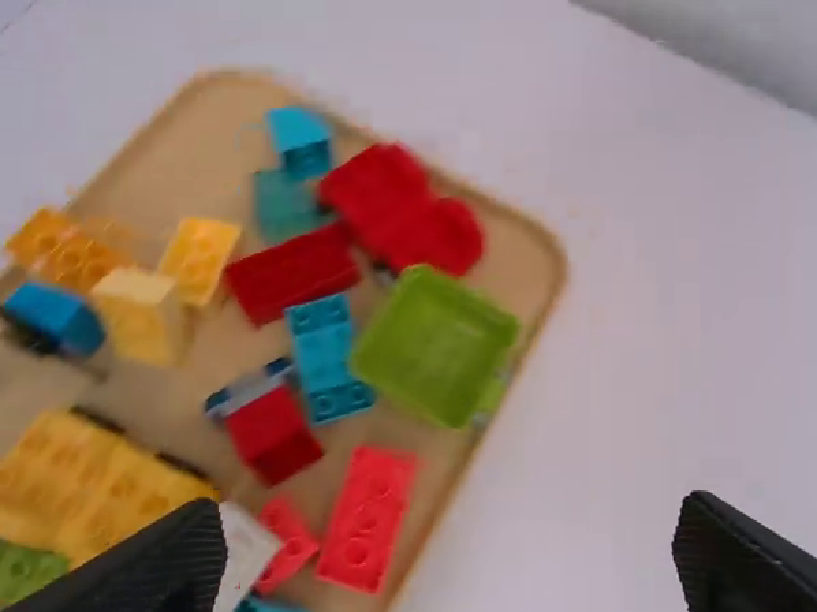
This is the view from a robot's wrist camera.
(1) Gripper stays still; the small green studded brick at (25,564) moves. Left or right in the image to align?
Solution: right
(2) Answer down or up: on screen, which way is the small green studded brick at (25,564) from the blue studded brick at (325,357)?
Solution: down
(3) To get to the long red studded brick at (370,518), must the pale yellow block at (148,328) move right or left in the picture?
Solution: right
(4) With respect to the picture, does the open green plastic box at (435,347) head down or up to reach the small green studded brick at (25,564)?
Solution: down
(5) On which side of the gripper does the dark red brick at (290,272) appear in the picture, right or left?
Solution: left
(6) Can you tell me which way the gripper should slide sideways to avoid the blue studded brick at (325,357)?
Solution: right
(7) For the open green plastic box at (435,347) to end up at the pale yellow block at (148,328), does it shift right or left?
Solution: left
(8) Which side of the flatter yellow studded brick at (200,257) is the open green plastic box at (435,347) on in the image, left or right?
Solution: right
